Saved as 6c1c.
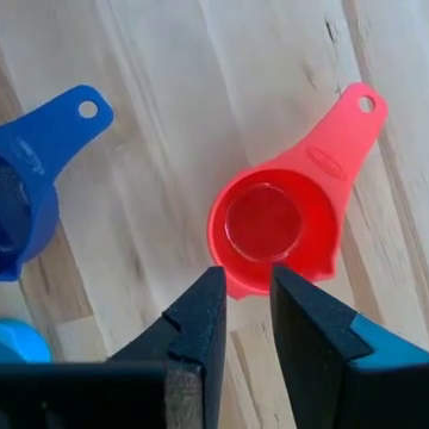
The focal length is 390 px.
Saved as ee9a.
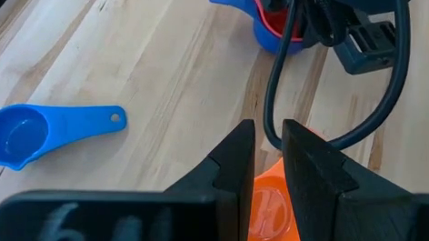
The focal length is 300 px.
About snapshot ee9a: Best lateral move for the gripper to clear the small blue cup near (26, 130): right.
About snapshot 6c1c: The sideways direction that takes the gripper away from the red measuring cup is left.
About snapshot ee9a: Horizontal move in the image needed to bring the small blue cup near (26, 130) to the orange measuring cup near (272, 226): right.
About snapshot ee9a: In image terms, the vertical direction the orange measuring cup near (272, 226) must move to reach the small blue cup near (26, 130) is up.
